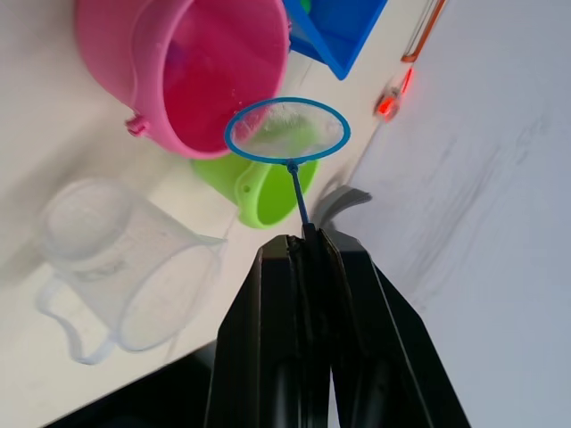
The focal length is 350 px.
Question: How far is point <154, 174> from where the picture was taken? Tell me briefly.
Answer: The image puts point <154, 174> at a depth of 0.299 meters.

Question: Quick one: depth of point <275, 75>? Answer in a sentence.
Answer: From the viewpoint of this photo, point <275, 75> is 0.228 meters away.

Question: Give me the range from the camera to point <357, 44>. Answer in a sentence.
Answer: From the look of it, point <357, 44> is 0.329 meters from the camera.

